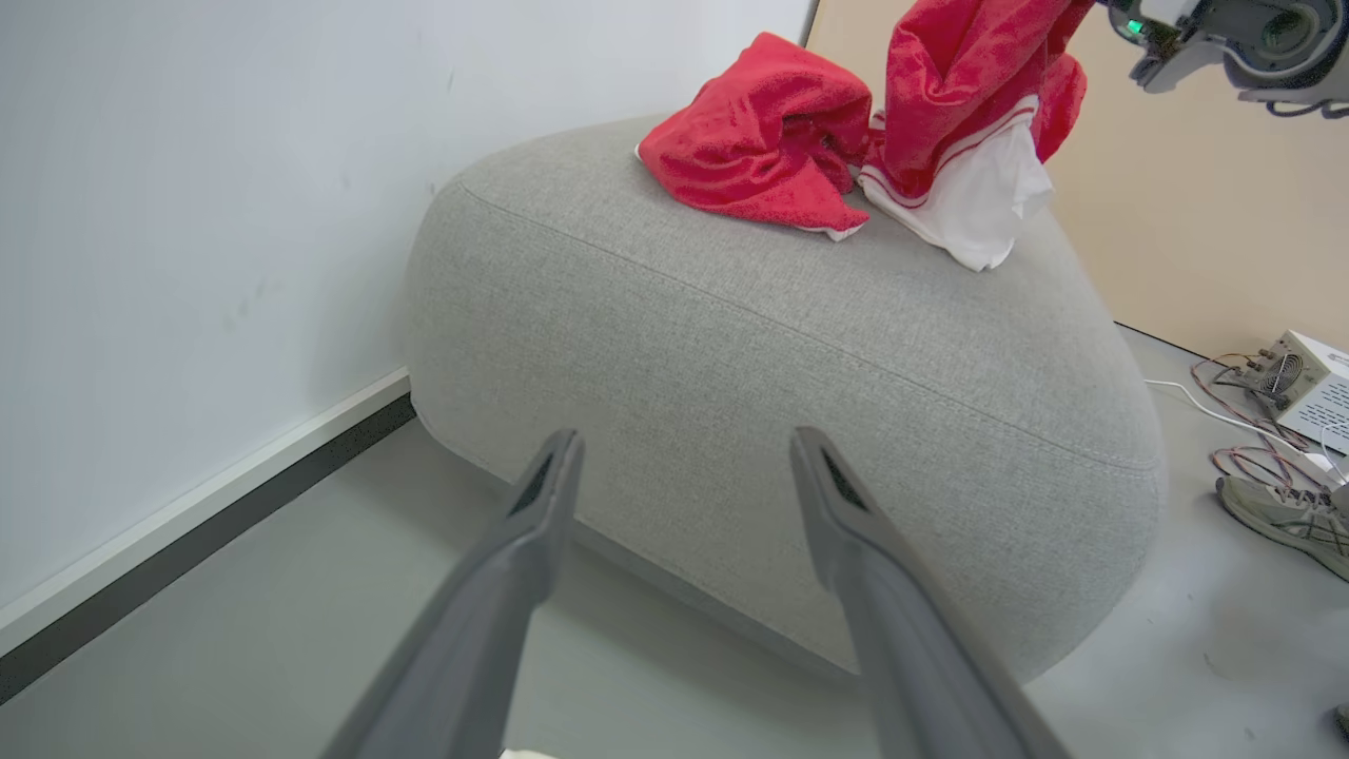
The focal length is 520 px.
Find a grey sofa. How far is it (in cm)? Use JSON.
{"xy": [790, 348], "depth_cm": 30.7}
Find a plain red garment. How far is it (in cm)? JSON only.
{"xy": [764, 131], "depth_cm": 34.0}
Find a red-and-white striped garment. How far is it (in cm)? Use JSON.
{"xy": [949, 96], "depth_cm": 30.7}
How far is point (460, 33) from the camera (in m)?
0.463
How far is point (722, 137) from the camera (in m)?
0.324
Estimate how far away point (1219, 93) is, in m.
1.011
